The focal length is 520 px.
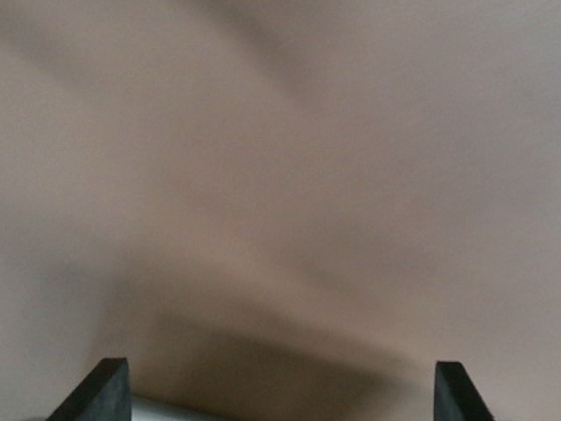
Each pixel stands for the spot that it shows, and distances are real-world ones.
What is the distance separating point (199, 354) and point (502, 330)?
0.684 ft

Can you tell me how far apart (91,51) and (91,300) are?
0.182 m

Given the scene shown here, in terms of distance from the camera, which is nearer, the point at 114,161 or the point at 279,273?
the point at 114,161

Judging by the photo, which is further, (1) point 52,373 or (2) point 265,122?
(1) point 52,373

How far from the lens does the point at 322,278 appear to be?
30.8 cm

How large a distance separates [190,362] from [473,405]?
29.5 centimetres

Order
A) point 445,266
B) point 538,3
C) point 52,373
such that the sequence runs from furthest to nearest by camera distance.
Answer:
point 52,373 → point 445,266 → point 538,3

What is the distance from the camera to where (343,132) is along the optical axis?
0.237 m

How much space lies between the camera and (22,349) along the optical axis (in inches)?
15.73

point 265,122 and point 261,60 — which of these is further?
point 265,122

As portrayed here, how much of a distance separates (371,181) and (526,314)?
5.59 inches

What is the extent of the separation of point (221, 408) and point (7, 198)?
24.1 centimetres

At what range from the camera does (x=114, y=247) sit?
1.017ft

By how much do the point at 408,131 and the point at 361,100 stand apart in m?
0.027

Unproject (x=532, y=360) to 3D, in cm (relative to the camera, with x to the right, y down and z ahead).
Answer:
(16.9, 10.1, 34.0)

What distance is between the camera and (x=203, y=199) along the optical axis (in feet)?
0.905

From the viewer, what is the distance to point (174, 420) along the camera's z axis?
43.4 cm

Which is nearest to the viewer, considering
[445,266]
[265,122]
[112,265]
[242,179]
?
[265,122]

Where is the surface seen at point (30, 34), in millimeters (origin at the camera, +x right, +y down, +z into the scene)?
(-106, -75, 223)

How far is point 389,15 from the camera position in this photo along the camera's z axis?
0.648 ft

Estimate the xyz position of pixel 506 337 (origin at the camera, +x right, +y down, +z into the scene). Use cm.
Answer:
(14.6, 8.2, 32.6)

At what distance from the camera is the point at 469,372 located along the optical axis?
14.04 inches

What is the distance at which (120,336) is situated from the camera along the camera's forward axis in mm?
373
